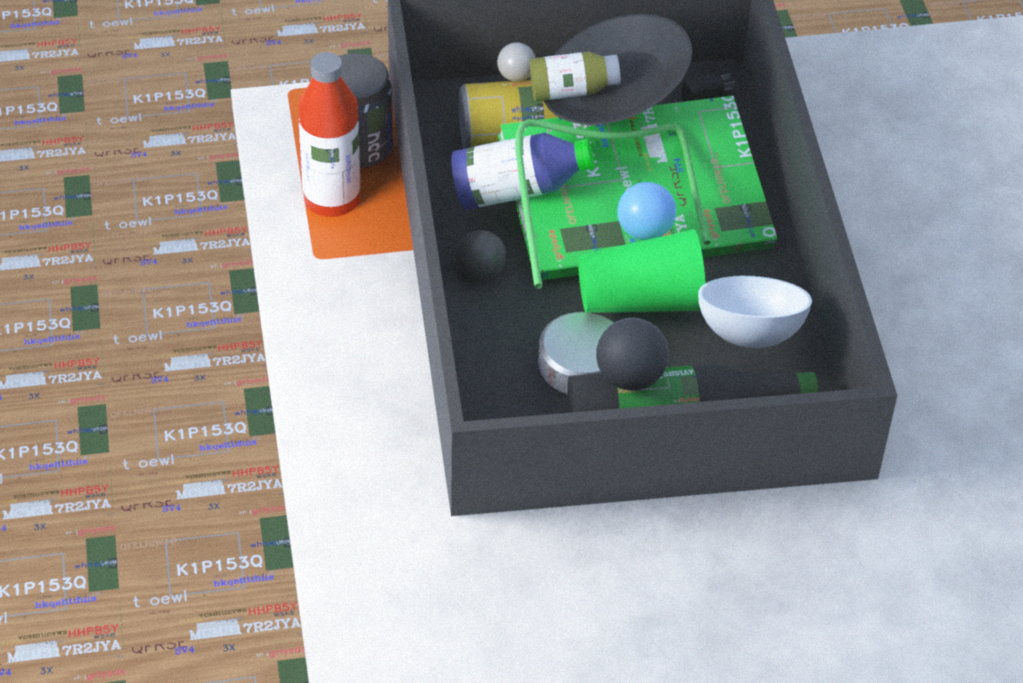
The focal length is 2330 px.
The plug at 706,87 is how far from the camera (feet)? Estimated at 8.1 feet.
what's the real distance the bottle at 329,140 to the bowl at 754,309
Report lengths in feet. About 1.5 feet, straight-line.
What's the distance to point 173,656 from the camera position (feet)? The camera is 9.9 feet from point 173,656.
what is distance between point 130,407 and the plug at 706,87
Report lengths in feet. 3.8 feet or so.
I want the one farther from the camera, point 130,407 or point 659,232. That would be point 130,407.
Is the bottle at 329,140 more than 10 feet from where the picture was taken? no
